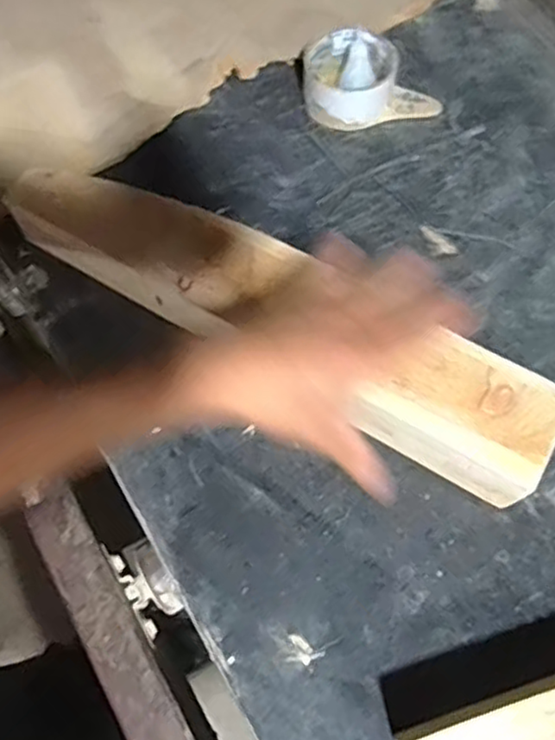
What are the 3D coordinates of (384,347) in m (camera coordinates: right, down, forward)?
(0.060, -0.012, 0.380)

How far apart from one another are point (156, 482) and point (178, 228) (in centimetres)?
19.5

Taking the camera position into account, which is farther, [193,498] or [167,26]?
[167,26]

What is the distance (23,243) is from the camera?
58.7cm

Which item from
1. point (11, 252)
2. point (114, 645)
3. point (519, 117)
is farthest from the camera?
point (519, 117)

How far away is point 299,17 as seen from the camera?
682mm

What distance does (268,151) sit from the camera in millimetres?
632

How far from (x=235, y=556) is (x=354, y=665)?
0.109m

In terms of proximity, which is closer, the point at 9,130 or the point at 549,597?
the point at 549,597

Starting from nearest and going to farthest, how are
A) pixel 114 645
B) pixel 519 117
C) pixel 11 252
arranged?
pixel 114 645, pixel 11 252, pixel 519 117

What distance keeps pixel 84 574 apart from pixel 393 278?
1.009 ft

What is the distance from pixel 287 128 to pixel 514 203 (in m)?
0.221

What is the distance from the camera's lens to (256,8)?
68.2 centimetres

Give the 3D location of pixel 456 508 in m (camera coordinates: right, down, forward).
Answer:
(0.132, 0.103, 0.505)

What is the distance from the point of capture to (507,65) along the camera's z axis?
2.223ft

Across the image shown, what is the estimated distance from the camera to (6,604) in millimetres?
1260

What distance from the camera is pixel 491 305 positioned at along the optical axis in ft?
1.871

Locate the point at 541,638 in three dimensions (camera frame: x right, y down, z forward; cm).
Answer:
(18.0, 18.3, 46.5)

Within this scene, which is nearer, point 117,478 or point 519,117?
point 117,478

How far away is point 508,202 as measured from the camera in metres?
0.615

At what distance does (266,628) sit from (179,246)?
28.7 cm

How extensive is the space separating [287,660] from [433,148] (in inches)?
18.26

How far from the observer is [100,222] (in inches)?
20.91
